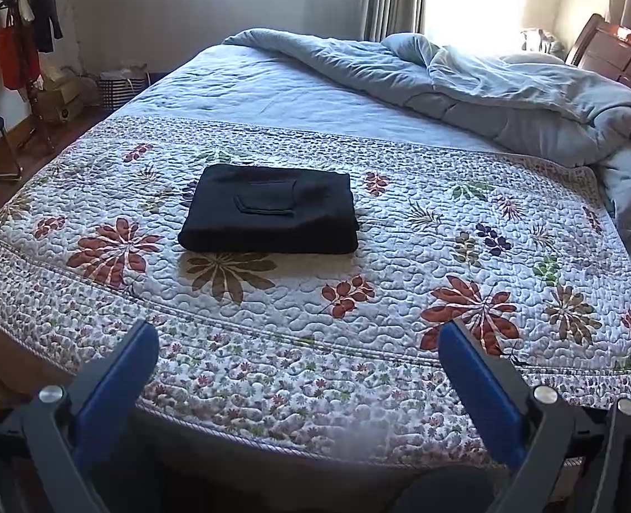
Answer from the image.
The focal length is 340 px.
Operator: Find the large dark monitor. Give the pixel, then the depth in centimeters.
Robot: Large dark monitor not found
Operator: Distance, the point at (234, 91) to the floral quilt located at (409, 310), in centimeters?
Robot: 101.7 cm
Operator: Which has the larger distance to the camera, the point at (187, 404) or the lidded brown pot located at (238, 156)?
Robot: Not in view
